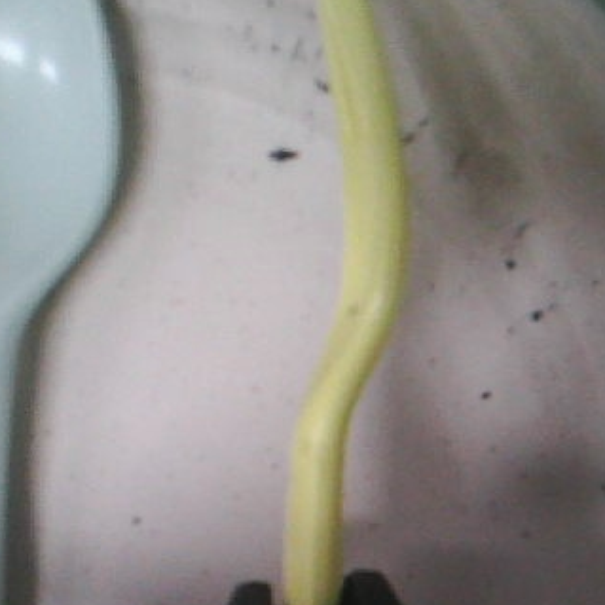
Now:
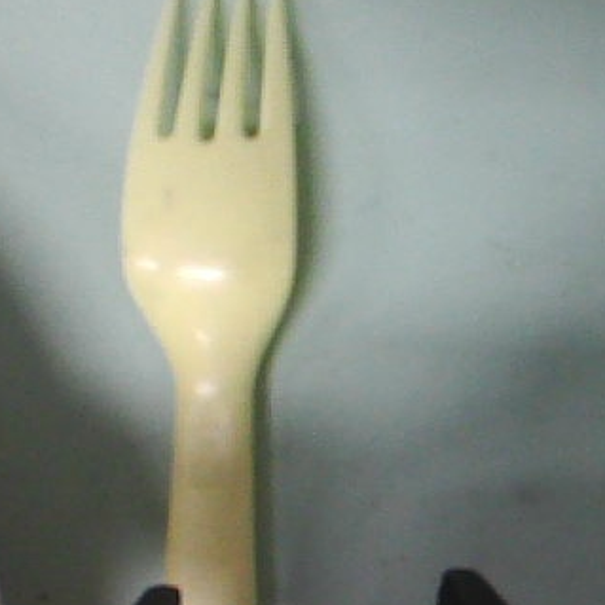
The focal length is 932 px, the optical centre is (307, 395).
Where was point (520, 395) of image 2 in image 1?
out of view
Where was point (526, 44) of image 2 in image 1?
out of view
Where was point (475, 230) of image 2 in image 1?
out of view
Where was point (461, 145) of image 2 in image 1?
out of view
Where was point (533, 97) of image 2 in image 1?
out of view
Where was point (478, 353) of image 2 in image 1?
out of view
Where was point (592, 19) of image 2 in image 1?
out of view
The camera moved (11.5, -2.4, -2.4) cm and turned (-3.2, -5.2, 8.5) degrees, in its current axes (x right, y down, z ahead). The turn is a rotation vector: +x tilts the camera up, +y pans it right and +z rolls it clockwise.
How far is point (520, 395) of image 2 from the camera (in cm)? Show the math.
Match in image 1: out of view, so can't triangulate
Depth by eye ≈ 13.9 cm
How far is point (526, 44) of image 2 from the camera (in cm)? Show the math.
Match in image 1: out of view, so can't triangulate
Depth by eye ≈ 13.4 cm
